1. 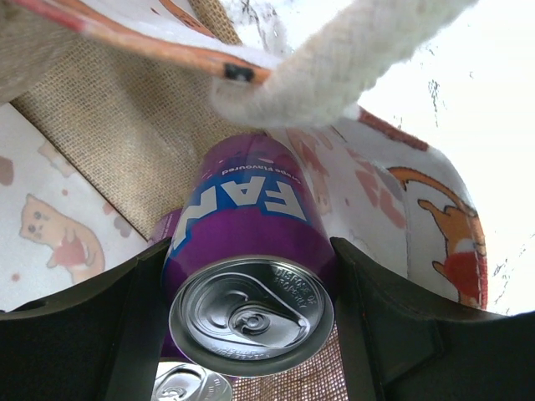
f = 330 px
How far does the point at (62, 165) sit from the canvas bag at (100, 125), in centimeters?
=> 3.5 centimetres
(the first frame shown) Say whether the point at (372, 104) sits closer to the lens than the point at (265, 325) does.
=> No
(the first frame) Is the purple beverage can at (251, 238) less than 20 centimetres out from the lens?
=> Yes
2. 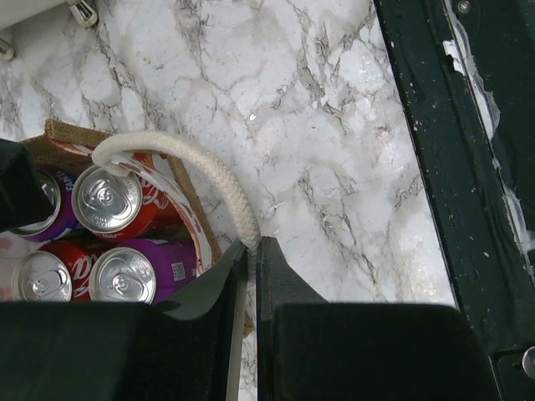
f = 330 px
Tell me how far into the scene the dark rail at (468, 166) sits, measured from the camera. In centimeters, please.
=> 30.9 centimetres
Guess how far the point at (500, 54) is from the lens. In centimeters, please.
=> 31.2 centimetres
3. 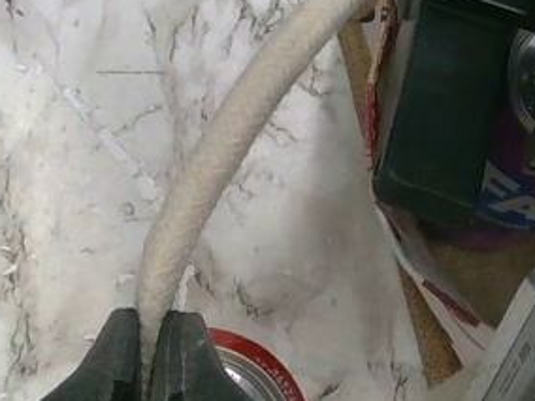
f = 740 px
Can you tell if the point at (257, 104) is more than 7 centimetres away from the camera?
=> Yes
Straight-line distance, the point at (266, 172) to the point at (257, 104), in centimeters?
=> 18.6 centimetres
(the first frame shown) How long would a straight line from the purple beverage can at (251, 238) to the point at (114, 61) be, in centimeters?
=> 13.7 centimetres
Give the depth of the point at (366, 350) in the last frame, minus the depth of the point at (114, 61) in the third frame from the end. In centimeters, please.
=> 14.1 centimetres
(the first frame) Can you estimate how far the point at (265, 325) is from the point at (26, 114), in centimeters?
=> 18.5 centimetres
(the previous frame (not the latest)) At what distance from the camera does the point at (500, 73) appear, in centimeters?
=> 31.0 centimetres
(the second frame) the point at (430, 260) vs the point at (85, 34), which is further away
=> The point at (85, 34)
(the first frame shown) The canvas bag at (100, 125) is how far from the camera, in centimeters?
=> 19.3 centimetres
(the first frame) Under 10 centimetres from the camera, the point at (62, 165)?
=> No
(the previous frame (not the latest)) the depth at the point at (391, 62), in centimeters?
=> 33.3 centimetres
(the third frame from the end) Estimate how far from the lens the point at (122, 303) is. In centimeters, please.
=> 9.1 centimetres
